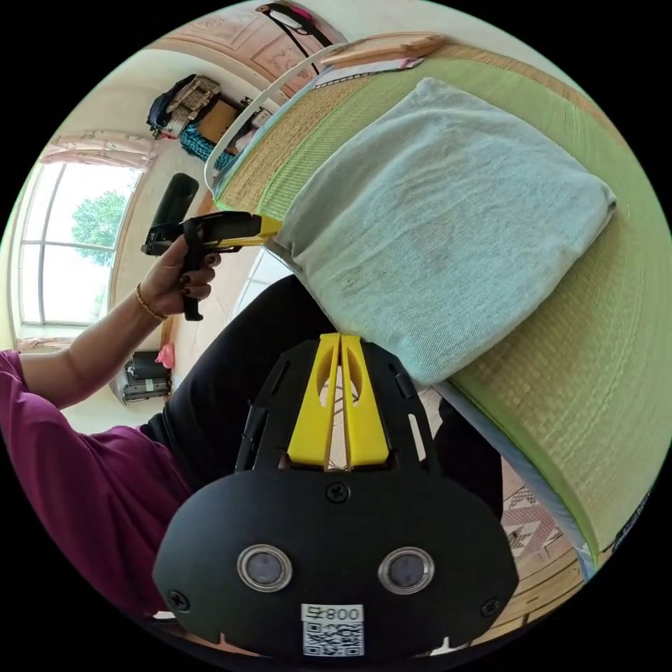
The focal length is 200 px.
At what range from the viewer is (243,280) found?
1442mm

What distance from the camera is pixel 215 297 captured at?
66.50 inches

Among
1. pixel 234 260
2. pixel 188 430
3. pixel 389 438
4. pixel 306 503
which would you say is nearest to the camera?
pixel 306 503

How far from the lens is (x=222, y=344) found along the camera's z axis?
293mm

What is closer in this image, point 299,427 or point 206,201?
point 299,427

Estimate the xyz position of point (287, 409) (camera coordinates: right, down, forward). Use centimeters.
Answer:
(-2.1, 2.6, 7.3)

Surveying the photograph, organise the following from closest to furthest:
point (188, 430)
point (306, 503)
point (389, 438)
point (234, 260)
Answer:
point (306, 503), point (389, 438), point (188, 430), point (234, 260)

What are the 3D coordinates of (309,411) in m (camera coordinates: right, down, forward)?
(-0.012, 0.026, 0.074)

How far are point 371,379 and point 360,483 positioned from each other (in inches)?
1.87

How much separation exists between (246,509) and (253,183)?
2.076ft

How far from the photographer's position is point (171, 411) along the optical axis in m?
0.274

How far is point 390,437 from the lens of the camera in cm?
6.5

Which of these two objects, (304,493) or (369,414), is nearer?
(304,493)

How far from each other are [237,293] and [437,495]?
174.7 centimetres

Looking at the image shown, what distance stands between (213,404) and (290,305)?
0.198 metres

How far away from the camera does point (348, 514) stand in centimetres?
4.0

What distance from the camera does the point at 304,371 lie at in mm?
90

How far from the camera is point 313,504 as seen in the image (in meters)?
0.042

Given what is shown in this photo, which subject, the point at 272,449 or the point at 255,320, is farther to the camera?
the point at 255,320

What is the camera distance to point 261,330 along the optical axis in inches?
11.03

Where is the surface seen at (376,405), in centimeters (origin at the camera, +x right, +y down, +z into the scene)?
(1.5, 2.5, 7.7)

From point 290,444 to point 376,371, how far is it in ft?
0.167

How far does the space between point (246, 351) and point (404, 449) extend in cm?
27.1
